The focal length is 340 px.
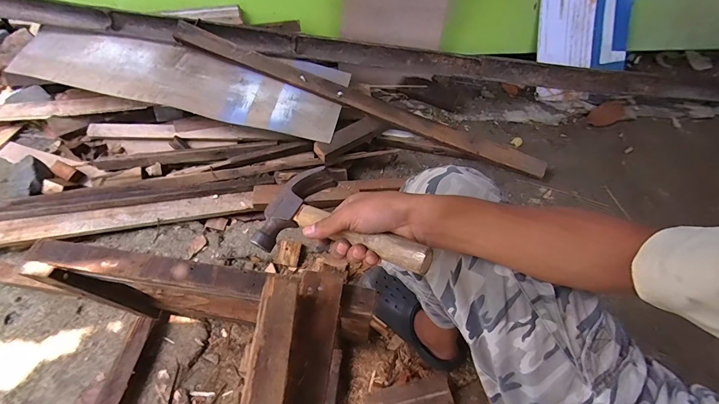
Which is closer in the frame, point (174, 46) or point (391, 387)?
point (391, 387)

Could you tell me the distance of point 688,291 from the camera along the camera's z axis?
0.280 metres

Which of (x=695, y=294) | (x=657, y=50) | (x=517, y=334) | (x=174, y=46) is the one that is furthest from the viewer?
(x=657, y=50)

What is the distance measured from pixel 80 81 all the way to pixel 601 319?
1.277 m

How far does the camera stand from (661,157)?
1147 mm

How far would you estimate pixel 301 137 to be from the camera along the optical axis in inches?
36.93

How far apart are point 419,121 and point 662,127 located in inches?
35.14

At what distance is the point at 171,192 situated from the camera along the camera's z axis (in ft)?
3.088

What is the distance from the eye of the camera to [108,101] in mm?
1052

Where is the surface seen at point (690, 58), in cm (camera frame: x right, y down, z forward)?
(131.1, -56.6, 135.5)

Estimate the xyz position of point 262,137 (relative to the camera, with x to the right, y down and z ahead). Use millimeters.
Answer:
(-294, -194, 1030)

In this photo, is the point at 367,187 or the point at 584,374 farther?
the point at 367,187

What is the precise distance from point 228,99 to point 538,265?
91.0 centimetres

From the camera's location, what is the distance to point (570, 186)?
100.2 centimetres

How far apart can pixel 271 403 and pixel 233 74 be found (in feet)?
2.979

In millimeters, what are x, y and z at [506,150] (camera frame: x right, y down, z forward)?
(430, -151, 1006)

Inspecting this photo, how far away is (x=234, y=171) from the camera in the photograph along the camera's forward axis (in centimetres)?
95.7

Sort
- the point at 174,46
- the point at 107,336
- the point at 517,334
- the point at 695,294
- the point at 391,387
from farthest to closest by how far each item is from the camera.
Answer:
the point at 174,46 > the point at 107,336 > the point at 391,387 > the point at 517,334 > the point at 695,294

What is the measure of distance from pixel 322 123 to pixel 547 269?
0.760 m

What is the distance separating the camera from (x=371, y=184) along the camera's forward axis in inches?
37.13

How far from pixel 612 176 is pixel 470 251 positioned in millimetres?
928

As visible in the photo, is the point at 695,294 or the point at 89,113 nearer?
the point at 695,294

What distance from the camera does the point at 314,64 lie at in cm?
104.6
